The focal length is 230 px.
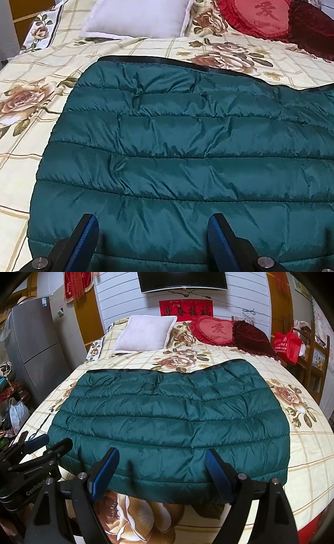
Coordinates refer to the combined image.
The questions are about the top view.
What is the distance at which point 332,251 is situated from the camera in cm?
12.1

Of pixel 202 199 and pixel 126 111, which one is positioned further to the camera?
pixel 126 111

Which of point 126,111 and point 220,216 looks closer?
point 220,216

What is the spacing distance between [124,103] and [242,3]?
3.512ft

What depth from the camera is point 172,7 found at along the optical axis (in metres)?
0.784

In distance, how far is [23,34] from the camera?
1.119m

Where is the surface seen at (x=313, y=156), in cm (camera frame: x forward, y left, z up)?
(16.9, -12.9, -1.5)

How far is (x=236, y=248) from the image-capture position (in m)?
0.084

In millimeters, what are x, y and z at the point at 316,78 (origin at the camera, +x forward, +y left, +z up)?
(544, -436, 178)

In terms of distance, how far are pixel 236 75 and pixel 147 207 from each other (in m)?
0.190

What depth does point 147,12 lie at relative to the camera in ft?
2.510

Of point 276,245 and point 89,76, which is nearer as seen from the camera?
point 276,245

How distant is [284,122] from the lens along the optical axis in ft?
0.621

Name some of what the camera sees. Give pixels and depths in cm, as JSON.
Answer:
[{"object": "dark red cushion", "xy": [315, 26], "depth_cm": 93.8}, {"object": "red heart cushion", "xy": [256, 9], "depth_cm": 95.4}, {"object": "white pillow", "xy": [141, 6], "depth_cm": 76.5}]

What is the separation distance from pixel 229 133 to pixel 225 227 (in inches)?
3.80

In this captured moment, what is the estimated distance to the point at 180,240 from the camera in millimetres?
132

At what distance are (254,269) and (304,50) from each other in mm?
1115

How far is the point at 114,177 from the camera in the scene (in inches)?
6.48
